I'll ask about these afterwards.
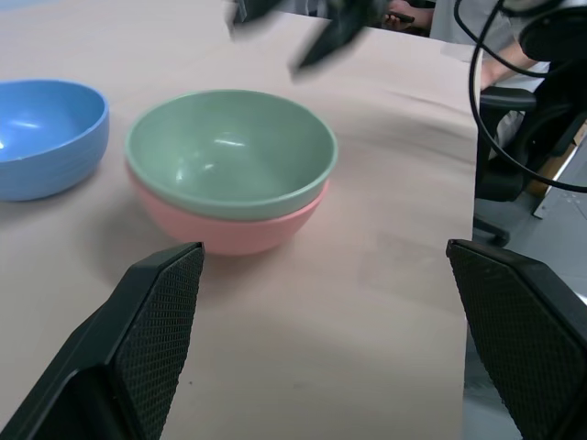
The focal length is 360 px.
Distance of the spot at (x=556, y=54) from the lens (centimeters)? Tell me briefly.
Depth: 33.4 centimetres.
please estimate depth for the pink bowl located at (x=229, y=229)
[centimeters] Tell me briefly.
20.4 centimetres, roughly.
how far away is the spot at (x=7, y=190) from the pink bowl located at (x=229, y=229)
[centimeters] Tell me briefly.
About 17.4 centimetres, straight-line.
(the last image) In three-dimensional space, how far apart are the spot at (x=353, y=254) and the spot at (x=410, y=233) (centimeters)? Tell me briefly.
Around 5.3 centimetres.
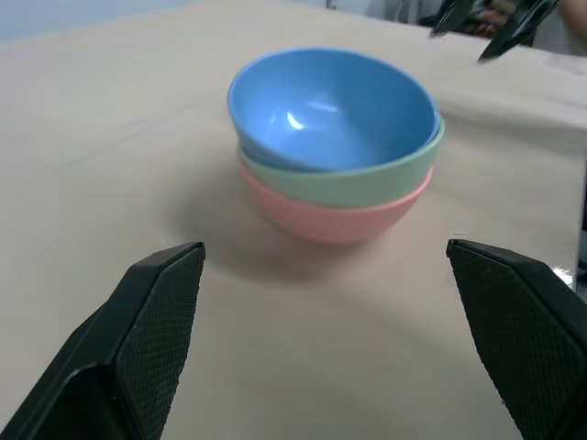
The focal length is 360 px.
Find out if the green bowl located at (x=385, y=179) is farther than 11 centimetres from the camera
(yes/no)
Yes.
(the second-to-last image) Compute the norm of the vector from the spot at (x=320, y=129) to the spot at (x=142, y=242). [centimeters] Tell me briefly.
Somewhere around 14.6 centimetres.
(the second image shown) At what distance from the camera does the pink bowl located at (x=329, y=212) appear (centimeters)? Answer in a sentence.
Its depth is about 20.6 centimetres.
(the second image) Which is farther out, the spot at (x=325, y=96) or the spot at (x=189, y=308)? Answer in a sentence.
My answer is the spot at (x=325, y=96).
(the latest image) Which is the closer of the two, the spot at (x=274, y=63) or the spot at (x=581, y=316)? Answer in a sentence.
The spot at (x=581, y=316) is nearer the lens.
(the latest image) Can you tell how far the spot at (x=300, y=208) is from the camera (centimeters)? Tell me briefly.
21.3 centimetres.
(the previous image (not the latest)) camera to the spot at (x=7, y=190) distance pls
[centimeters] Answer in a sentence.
It's 25.1 centimetres away.
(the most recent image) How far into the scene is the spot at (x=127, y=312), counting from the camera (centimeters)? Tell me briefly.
Depth: 6.4 centimetres.
